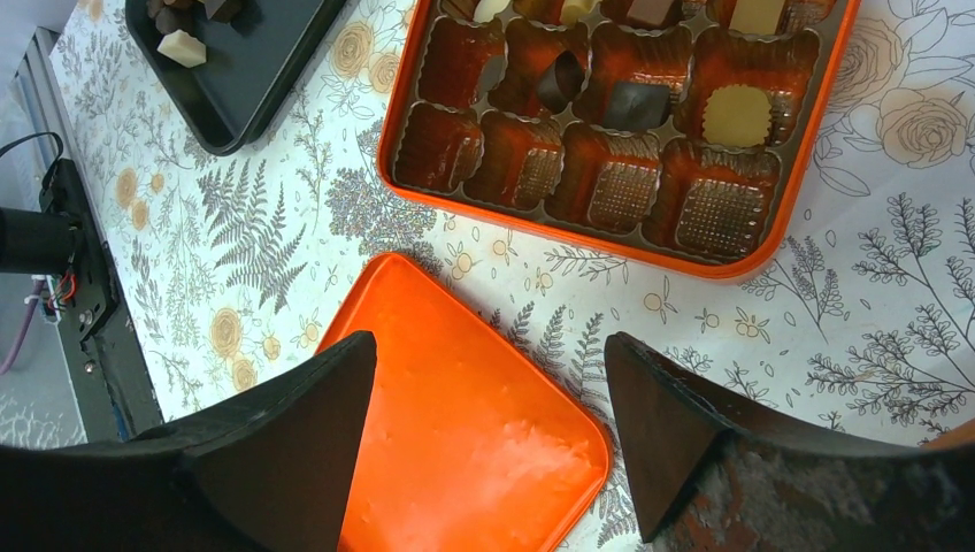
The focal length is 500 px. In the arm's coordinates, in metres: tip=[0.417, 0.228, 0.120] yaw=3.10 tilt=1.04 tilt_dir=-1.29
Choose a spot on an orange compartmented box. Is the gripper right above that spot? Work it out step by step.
Orange compartmented box: pixel (675, 200)
Going straight down, the gripper lands at: (599, 335)
Error right in the picture ≈ 0.040 m
Error up in the picture ≈ 0.061 m
Picture right, in the arm's axes = (cos(yaw), sin(yaw)) = (cos(3.10), sin(3.10)) = (-0.999, 0.042)
Picture up, in the arm's axes = (-sin(yaw), cos(yaw)) = (-0.042, -0.999)
Move = error right × picture right + error up × picture up = 0.040 × (-0.999, 0.042) + 0.061 × (-0.042, -0.999) = (-0.043, -0.059) m
New position = tip + move = (0.417, 0.228) + (-0.043, -0.059) = (0.374, 0.169) m
Length of the move = √((-0.043)² + (-0.059)²) = 0.073 m
Lined up (within 0.02 m)? 0.073 ≥ 0.02, so no
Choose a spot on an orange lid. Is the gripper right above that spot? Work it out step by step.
Orange lid: pixel (482, 466)
Going straight down, the gripper lands at: (599, 335)
Error right in the picture ≈ -0.066 m
Error up in the picture ≈ -0.072 m
Picture right, in the arm's axes = (cos(yaw), sin(yaw)) = (cos(3.10), sin(3.10)) = (-0.999, 0.042)
Picture up, in the arm's axes = (-sin(yaw), cos(yaw)) = (-0.042, -0.999)
Move = error right × picture right + error up × picture up = -0.066 × (-0.999, 0.042) + (-0.072) × (-0.042, -0.999) = (0.069, 0.069) m
New position = tip + move = (0.417, 0.228) + (0.069, 0.069) = (0.486, 0.297) m
Length of the move = √(0.069² + 0.069²) = 0.098 m
Lined up (within 0.02 m)? 0.098 ≥ 0.02, so no
